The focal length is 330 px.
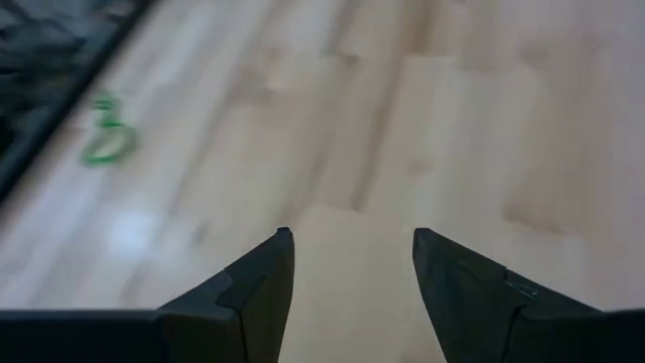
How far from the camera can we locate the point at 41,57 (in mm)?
2457

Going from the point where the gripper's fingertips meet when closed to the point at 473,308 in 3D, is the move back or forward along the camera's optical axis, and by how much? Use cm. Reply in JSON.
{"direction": "back", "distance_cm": 3.8}

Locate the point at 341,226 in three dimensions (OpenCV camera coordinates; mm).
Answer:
(11, 30, 233)

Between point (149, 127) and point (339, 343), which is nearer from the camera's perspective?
point (339, 343)

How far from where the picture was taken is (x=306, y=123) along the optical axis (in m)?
0.29

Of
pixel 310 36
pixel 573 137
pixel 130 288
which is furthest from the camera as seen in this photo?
pixel 310 36

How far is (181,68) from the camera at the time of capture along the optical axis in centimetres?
38.6

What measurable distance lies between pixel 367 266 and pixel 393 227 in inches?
1.25

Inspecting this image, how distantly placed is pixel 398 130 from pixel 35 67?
3.21 m

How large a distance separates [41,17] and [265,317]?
3583mm

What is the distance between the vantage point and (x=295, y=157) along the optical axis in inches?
10.76

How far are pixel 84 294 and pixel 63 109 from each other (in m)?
0.26

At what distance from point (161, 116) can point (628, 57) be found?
41.1cm

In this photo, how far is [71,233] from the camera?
312 mm

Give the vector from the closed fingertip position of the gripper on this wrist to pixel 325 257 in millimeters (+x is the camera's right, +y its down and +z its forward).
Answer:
(-10, 31, 116)

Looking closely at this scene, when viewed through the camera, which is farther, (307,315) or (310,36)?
(310,36)

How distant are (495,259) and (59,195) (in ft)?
1.36

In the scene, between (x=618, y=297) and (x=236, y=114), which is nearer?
(x=618, y=297)

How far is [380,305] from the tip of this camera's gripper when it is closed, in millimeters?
110

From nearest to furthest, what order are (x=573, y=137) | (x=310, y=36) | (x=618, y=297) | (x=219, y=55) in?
(x=618, y=297)
(x=573, y=137)
(x=310, y=36)
(x=219, y=55)

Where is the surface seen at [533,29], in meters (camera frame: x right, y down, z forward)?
(0.169, -0.125, 0.262)

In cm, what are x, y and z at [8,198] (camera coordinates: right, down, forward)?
(-36.1, 1.5, 36.8)

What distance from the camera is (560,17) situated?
0.849 ft

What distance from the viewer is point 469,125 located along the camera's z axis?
239mm

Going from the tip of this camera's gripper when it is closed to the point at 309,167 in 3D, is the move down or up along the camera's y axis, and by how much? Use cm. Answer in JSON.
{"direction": "up", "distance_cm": 3.3}

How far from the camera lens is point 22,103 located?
222.7cm

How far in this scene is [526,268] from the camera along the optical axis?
0.612 ft
